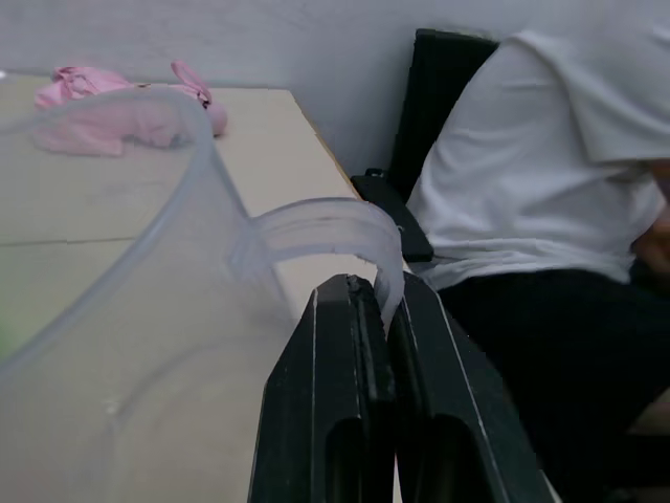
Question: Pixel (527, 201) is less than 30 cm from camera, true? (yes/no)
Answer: no

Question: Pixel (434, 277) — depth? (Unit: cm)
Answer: 67.3 cm

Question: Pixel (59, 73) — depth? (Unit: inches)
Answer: 19.0 in

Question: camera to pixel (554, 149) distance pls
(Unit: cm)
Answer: 60.8 cm

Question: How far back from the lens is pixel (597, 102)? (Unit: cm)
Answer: 55.1 cm

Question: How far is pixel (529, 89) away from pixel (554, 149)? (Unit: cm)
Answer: 9.6 cm

